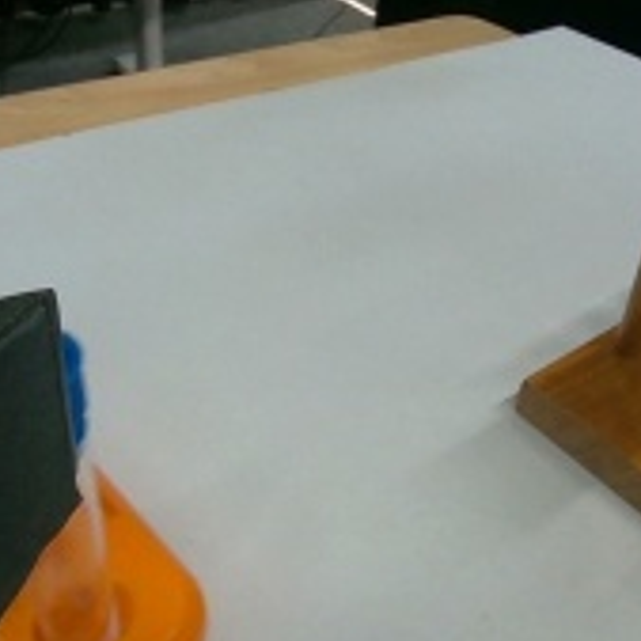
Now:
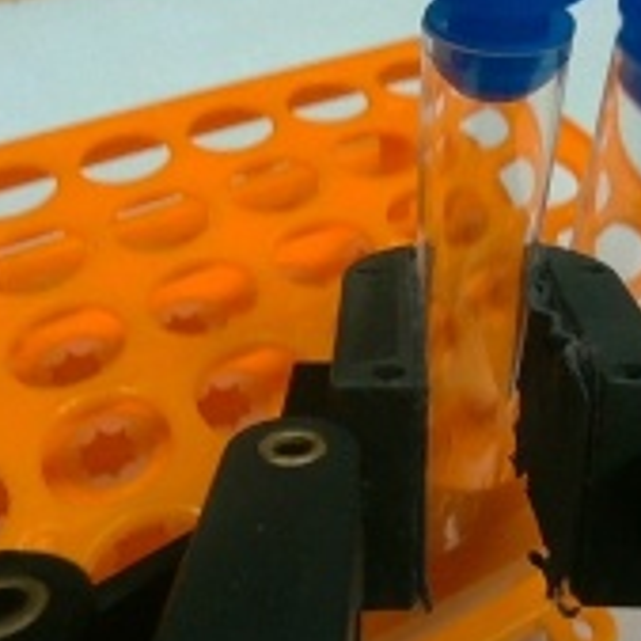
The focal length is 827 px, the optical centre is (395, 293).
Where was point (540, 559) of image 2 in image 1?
out of view
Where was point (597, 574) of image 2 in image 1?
out of view
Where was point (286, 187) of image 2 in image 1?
out of view
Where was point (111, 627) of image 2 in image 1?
on the gripper
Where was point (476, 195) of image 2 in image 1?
out of view
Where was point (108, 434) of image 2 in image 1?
out of view
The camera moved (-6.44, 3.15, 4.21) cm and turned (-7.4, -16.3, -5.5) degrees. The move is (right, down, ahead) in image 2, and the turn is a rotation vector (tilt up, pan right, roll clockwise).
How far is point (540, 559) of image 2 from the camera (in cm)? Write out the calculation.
Same point in image 1: out of view, so can't triangulate
Depth ≈ 9.4 cm
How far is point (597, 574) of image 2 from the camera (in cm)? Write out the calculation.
Same point in image 1: out of view, so can't triangulate
Depth ≈ 8.1 cm
